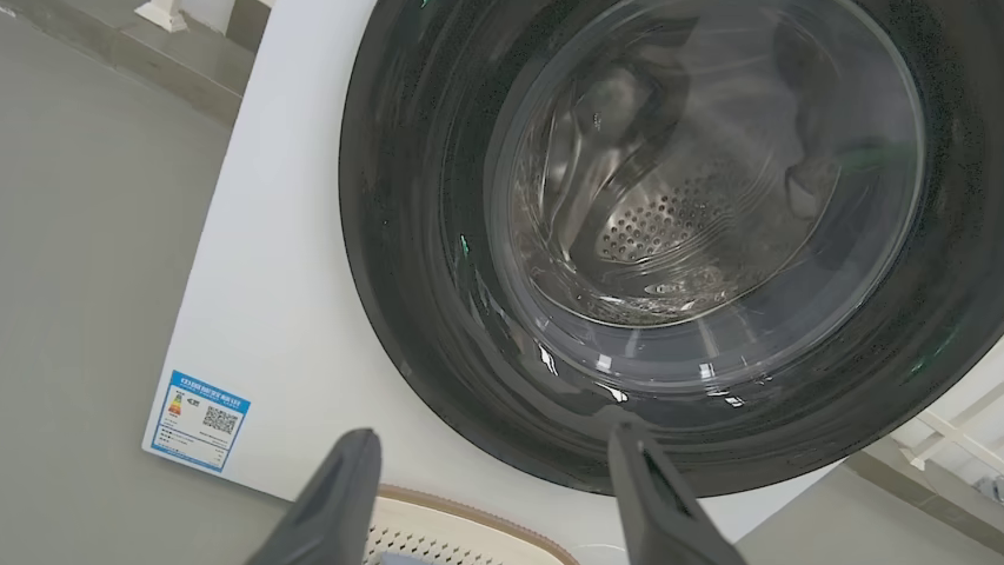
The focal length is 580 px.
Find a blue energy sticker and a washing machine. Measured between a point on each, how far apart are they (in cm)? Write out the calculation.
Blue energy sticker: pixel (200, 420), depth ≈ 49.5 cm
Washing machine: pixel (677, 179), depth ≈ 43.3 cm
Offset in the image plane ≈ 43.4 cm
Depth offset = 49.5 - 43.3 = 6.2 cm
Total distance = √(offset in the image plane² + depth offset²) = √(43.4² + 6.2²) = 43.8 cm
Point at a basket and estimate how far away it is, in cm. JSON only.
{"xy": [431, 529], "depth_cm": 53.2}
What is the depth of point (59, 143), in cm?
78.8
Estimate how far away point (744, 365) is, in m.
0.48
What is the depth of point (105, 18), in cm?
95.4
